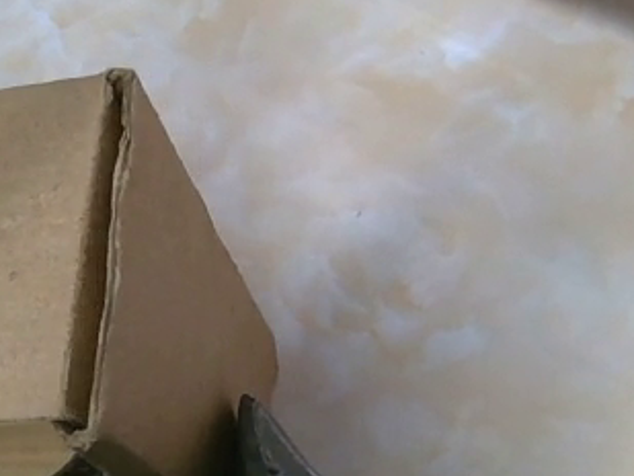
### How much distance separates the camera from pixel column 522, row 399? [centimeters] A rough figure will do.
17 cm

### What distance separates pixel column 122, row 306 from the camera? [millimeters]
99 mm

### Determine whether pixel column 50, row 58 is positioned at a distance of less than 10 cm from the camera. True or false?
False

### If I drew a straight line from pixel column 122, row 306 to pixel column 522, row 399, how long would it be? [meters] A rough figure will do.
0.10 m

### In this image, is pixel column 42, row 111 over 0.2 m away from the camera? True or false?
False

